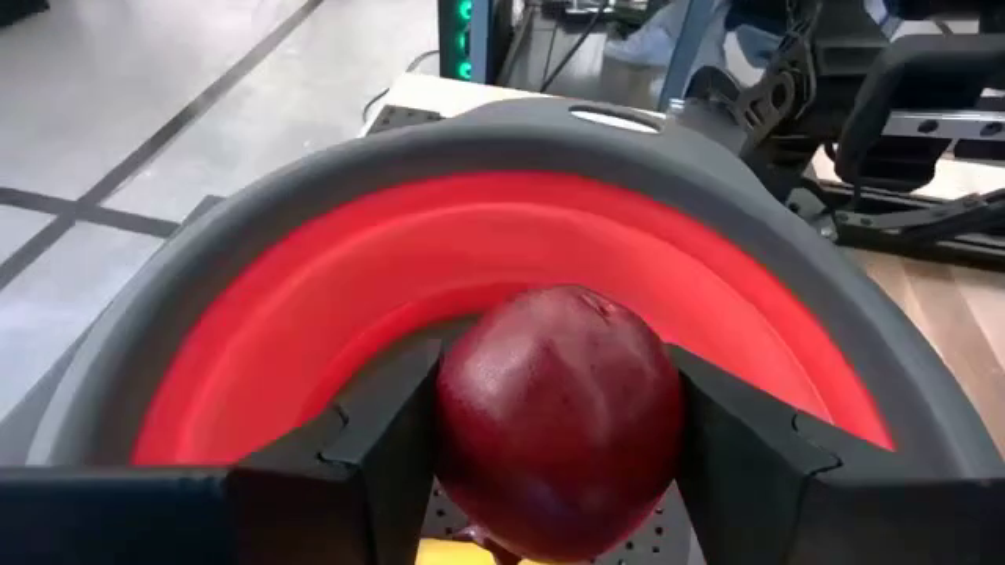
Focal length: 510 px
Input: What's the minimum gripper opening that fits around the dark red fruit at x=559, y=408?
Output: It's about 4.4 cm across.
